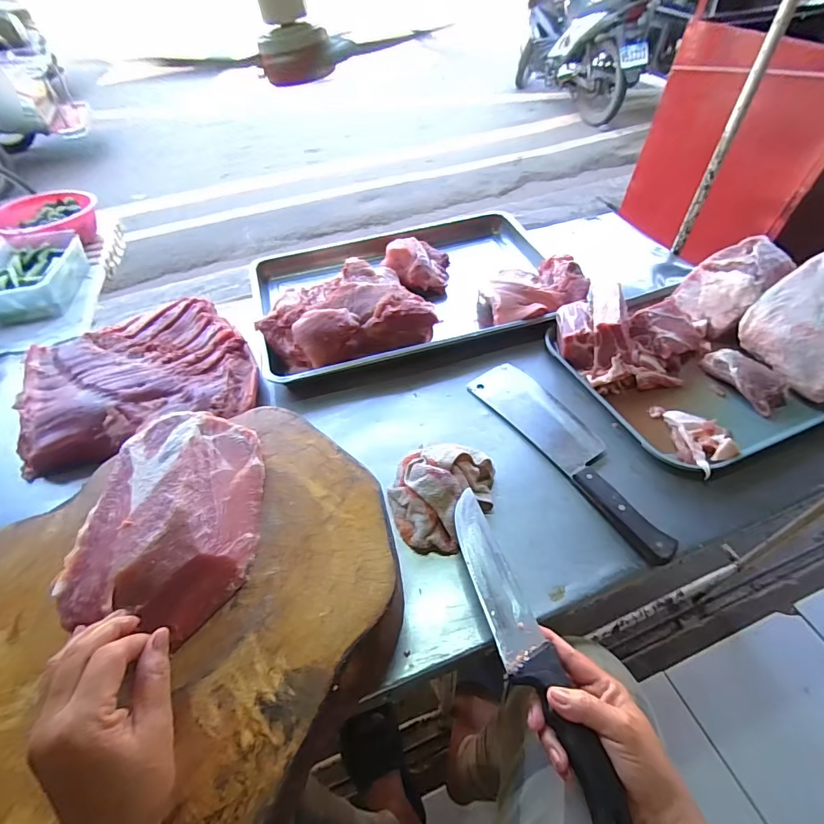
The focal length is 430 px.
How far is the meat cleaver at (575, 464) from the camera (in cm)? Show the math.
Endpoints: (486, 371), (676, 554)
Actual span ≈ 37.0 cm
Span in the image = sqrt((676 - 486)^2 + (554 - 371)^2) = 264 px
Depth = focal length * actual span / span in the image = 430 * 37.0 / 264 = 60.3 cm
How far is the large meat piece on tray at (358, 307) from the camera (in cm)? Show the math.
Endpoints: (268, 345), (432, 305)
Actual span ≈ 29.8 cm
Span in the image = sqrt((432 - 268)^2 + (345 - 305)^2) = 169 px
Depth = focal length * actual span / span in the image = 430 * 29.8 / 169 = 75.8 cm
